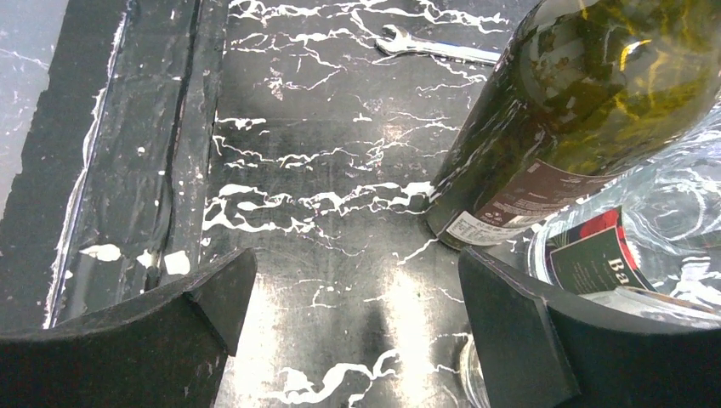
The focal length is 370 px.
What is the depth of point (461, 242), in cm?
27.0
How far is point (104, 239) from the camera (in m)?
0.292
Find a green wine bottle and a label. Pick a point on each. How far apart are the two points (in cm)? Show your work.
Green wine bottle: at (604, 81), depth ≈ 11.6 cm
Label: at (592, 267), depth ≈ 21.8 cm
Gap across the image ≈ 9.7 cm
Depth gap = 21.8 - 11.6 = 10.2 cm
Total distance = sqrt(gap across the image^2 + depth gap^2) = sqrt(9.7^2 + 10.2^2) = 14.1 cm
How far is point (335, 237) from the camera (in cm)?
29.9
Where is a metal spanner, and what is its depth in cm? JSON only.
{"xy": [401, 42], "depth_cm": 35.9}
